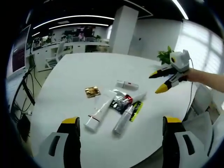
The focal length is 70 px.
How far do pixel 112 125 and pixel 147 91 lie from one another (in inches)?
11.81

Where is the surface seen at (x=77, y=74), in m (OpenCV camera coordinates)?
(-0.272, -0.080, 0.423)

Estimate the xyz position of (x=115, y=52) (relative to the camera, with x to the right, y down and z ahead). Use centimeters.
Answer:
(-14.1, -131.1, 265.4)

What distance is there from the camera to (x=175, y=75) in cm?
21.9

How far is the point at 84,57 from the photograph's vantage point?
73.1 centimetres

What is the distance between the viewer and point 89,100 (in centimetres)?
28.3

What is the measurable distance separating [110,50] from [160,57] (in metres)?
2.24

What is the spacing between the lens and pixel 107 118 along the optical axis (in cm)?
23.8

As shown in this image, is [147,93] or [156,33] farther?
[156,33]

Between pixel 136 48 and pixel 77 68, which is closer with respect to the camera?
pixel 77 68

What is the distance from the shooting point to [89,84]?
0.36 meters

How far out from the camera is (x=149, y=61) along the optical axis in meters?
1.20

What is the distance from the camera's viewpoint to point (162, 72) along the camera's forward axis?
277 millimetres

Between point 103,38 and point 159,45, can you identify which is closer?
point 159,45

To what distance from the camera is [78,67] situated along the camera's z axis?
19.82 inches

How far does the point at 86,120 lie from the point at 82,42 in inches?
123.09

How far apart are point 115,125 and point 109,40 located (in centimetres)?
313.7
